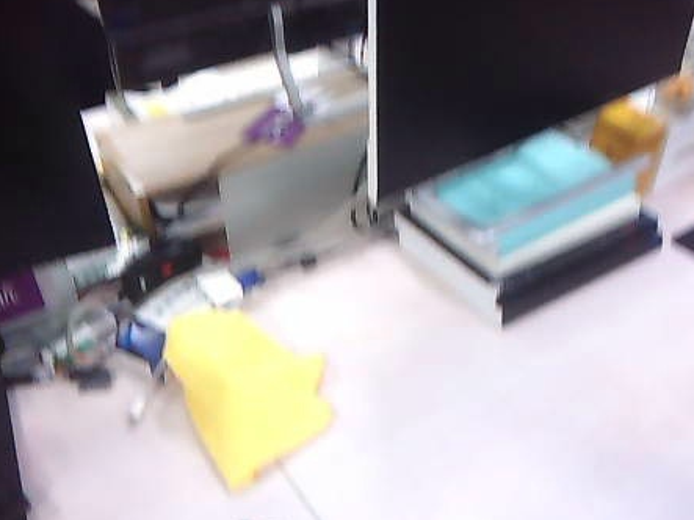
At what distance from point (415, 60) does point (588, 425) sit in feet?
1.38

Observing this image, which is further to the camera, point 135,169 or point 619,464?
point 135,169

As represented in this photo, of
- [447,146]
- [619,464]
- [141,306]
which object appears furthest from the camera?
[141,306]

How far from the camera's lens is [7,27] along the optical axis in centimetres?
47.3

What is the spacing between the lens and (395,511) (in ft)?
2.24

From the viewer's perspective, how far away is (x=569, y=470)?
2.349ft

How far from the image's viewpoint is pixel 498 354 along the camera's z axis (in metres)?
0.84

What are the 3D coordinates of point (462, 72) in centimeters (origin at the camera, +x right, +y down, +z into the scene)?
(12.1, -19.5, 74.3)

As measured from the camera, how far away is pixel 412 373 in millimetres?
820

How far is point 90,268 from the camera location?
87.6 cm

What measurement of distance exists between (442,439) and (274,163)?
0.39m

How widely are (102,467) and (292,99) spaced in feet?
1.83

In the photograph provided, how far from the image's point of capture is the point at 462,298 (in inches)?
36.02

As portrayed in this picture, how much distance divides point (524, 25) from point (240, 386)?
480 millimetres

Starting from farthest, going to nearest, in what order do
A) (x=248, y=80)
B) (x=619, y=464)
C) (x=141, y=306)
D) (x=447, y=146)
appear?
(x=248, y=80) > (x=141, y=306) > (x=447, y=146) > (x=619, y=464)

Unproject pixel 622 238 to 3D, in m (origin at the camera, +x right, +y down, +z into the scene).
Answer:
(0.363, -0.028, 0.948)

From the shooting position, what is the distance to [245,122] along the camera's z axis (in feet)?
3.35

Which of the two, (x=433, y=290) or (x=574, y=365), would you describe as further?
(x=433, y=290)

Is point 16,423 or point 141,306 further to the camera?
point 141,306

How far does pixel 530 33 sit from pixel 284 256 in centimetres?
41.0

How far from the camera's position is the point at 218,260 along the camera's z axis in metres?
0.94

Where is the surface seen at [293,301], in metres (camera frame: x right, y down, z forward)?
(-0.069, 0.054, 0.919)

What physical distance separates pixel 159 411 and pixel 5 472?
0.16 meters
